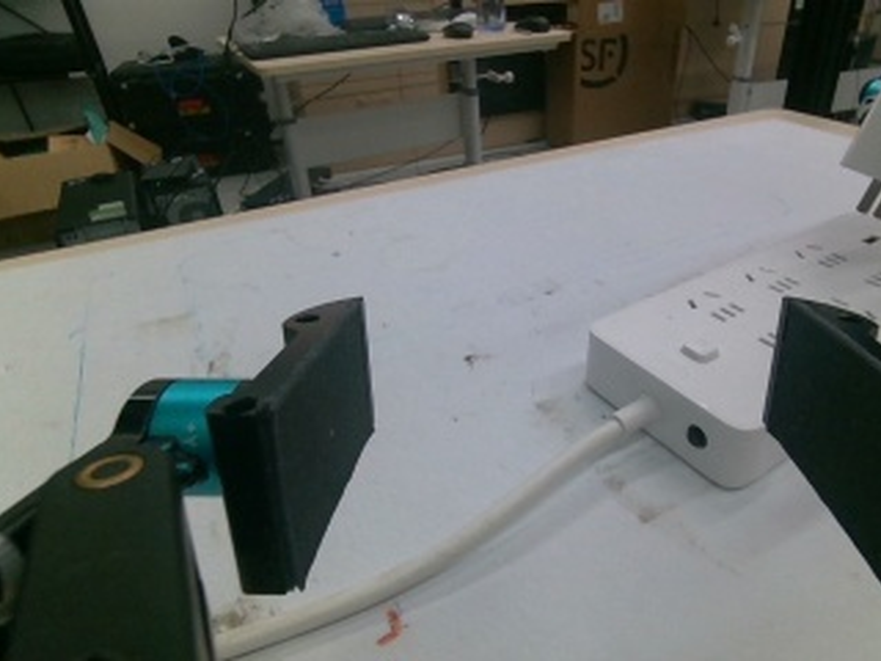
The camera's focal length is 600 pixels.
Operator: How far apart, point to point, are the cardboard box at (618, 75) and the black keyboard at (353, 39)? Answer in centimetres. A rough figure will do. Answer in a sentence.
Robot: The straight-line distance between the cardboard box at (618, 75) and the black keyboard at (353, 39) is 145 centimetres.
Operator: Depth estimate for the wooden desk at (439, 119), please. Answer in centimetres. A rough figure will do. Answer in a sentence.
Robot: The camera is separated from the wooden desk at (439, 119) by 196 centimetres.
